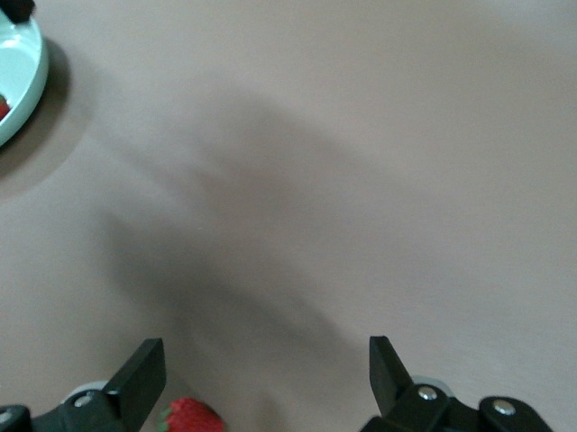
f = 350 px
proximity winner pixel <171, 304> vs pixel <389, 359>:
Pixel <389, 359>.
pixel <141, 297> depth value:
25cm.
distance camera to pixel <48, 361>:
25cm.
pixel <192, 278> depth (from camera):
25cm.
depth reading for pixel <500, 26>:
27cm.
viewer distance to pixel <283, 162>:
27cm.
